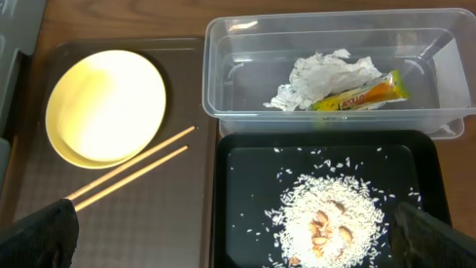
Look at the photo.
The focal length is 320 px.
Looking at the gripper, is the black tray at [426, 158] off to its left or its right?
Right
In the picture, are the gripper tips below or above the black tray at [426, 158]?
Below
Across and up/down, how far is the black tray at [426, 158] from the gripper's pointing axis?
Right: 24.4 cm and down: 14.2 cm
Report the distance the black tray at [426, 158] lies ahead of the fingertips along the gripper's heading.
26.1 cm
